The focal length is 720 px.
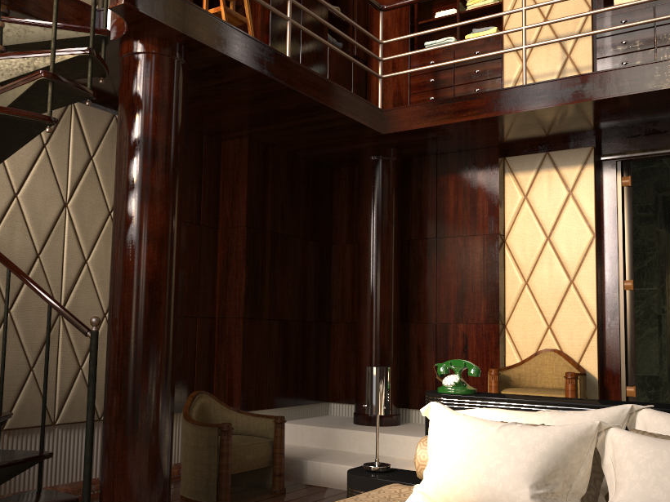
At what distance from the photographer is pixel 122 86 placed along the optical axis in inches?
130

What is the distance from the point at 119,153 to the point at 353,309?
8.71ft

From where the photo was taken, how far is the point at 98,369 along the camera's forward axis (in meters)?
4.01

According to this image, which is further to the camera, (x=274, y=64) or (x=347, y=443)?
(x=347, y=443)

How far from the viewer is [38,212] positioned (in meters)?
3.74

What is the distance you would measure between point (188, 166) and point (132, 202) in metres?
1.55

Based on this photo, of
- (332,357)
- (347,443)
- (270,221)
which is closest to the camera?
(347,443)

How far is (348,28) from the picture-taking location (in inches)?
228

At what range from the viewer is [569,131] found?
4.65 m

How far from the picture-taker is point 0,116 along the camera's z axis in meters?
2.60

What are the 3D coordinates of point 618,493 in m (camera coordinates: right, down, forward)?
(0.68, 0.58, 1.75)

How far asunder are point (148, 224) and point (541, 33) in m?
3.22

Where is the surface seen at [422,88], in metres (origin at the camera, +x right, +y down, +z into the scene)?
(0.67, -1.24, 5.57)

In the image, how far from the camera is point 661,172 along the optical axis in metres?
6.04

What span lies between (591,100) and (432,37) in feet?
7.07

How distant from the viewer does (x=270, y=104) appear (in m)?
4.19

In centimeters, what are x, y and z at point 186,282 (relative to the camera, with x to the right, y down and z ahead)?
(-95, 20, 463)

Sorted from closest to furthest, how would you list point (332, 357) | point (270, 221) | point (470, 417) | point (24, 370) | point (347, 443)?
point (470, 417), point (24, 370), point (347, 443), point (270, 221), point (332, 357)

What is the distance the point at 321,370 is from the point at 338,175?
1532 millimetres

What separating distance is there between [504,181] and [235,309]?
6.73 ft

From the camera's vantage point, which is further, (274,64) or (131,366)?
(274,64)

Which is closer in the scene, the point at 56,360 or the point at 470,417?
the point at 470,417

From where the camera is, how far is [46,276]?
12.4 ft
